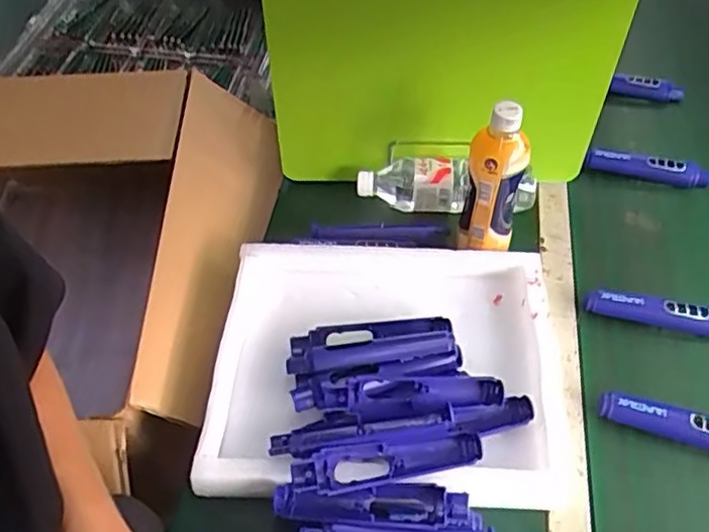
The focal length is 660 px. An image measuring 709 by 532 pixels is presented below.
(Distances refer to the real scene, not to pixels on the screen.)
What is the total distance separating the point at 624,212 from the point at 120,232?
0.80 meters

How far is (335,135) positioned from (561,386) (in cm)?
42.3

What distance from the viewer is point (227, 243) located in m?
0.90

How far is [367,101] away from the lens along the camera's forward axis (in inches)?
31.64

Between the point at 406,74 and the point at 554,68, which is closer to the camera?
the point at 554,68

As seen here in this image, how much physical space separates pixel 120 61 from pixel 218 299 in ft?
2.76

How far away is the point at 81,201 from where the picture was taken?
1127 millimetres

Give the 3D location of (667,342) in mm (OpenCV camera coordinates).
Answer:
(360, 88, 756)

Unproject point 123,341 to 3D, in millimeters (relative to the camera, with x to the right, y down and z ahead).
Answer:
(-368, 120, 1056)

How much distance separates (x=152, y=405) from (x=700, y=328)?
2.004 feet

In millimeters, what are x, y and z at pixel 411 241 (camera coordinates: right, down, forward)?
(71, -31, 826)

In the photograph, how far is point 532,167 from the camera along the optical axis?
859mm

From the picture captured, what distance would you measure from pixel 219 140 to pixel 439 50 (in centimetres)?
41.0

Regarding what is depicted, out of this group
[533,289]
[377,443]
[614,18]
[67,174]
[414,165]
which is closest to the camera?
[614,18]

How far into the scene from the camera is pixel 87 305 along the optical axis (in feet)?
3.54

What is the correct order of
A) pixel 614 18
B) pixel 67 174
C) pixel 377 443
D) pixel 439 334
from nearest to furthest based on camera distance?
pixel 614 18
pixel 377 443
pixel 439 334
pixel 67 174

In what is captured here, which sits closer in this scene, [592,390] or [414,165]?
[592,390]

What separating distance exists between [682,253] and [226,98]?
27.37 inches

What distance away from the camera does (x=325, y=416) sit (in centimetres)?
64.9

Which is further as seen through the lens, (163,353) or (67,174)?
(67,174)

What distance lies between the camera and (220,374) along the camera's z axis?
0.69 m

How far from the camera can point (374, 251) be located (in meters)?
0.80

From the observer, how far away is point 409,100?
31.09 inches
